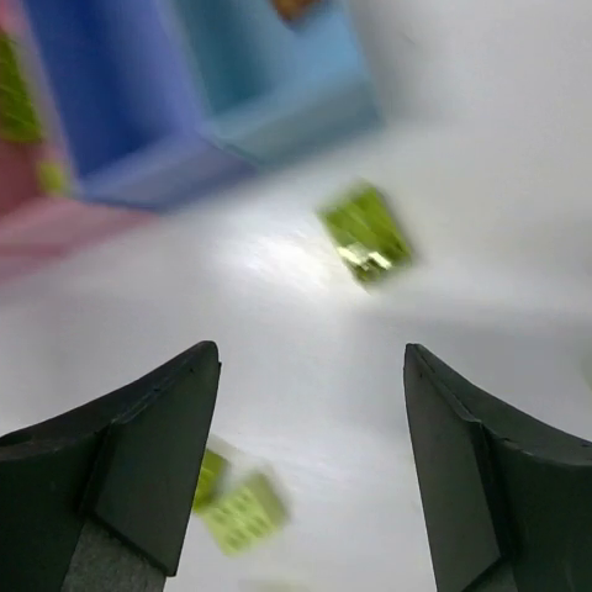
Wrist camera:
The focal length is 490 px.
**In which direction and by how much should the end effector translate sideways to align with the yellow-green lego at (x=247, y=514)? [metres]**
0.040 m to the left.

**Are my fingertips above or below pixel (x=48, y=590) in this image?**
Above.

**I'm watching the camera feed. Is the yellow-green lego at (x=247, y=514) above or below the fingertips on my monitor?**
Below.

